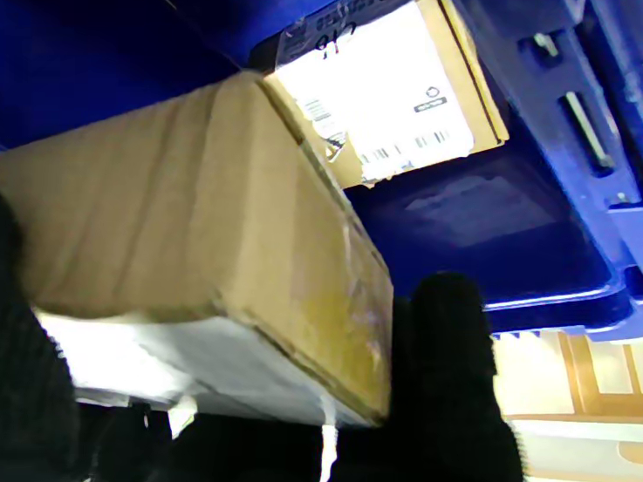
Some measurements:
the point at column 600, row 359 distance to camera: 57 cm
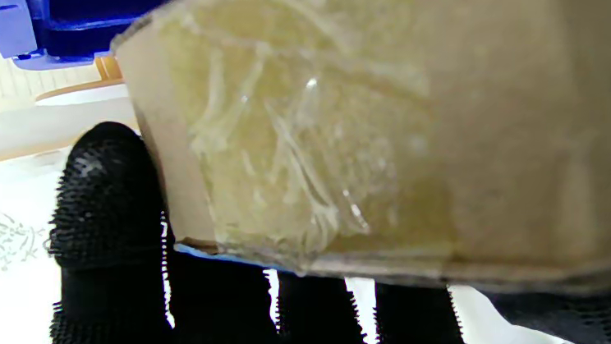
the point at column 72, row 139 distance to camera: 55 cm
